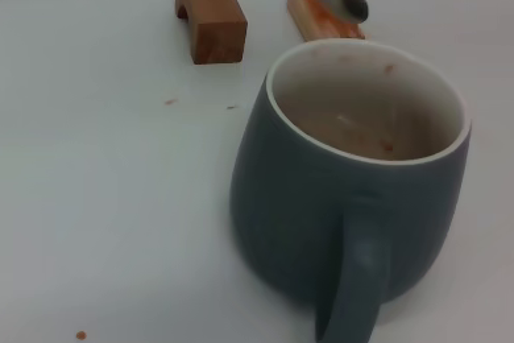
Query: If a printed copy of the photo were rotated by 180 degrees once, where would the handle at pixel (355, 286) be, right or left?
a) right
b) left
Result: b) left
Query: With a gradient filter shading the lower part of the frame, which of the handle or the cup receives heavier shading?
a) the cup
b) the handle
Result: b) the handle
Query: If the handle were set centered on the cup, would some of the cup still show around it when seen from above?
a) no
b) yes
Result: b) yes
